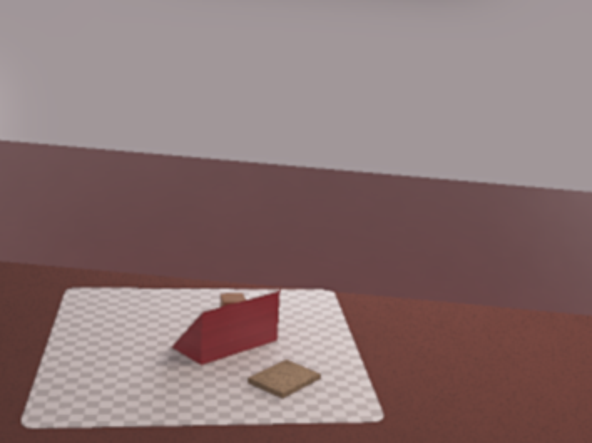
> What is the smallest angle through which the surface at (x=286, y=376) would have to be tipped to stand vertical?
90°
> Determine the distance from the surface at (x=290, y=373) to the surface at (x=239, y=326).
10 cm
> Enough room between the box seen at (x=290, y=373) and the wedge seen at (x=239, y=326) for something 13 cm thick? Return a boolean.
false
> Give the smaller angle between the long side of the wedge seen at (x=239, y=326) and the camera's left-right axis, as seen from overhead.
42°
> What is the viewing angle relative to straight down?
73°
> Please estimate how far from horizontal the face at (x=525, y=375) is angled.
0°
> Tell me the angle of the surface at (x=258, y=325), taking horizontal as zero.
90°
